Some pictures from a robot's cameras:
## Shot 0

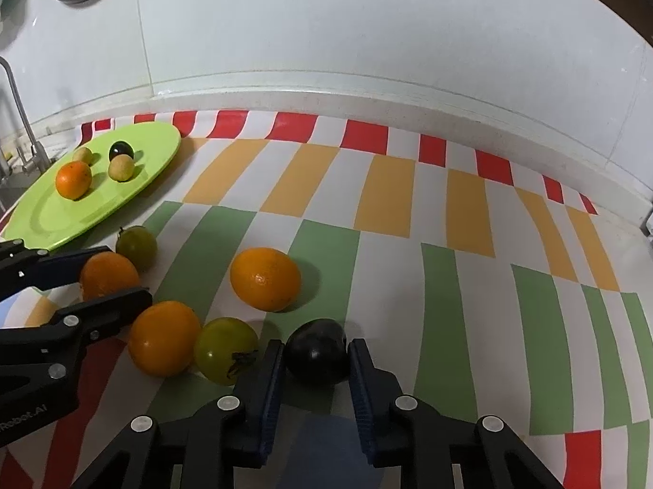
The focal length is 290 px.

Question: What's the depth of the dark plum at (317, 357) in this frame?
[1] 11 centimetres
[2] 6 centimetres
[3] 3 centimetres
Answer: 1

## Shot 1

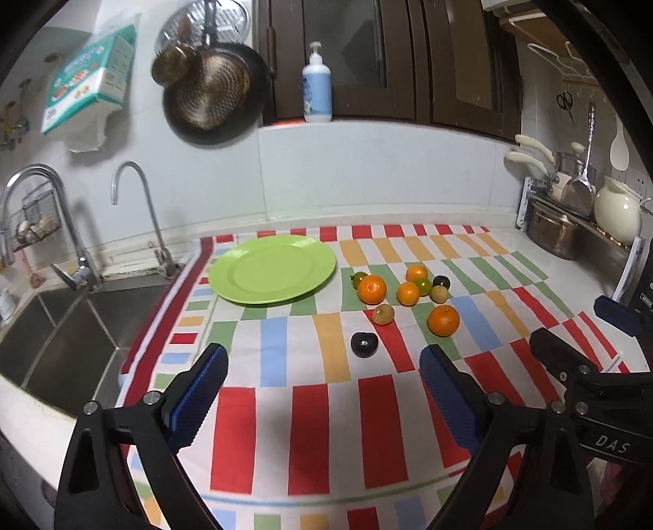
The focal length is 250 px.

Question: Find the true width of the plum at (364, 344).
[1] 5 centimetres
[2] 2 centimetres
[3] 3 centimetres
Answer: 3

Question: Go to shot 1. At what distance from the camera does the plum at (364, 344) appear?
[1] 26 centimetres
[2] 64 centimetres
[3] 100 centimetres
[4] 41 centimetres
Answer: 1

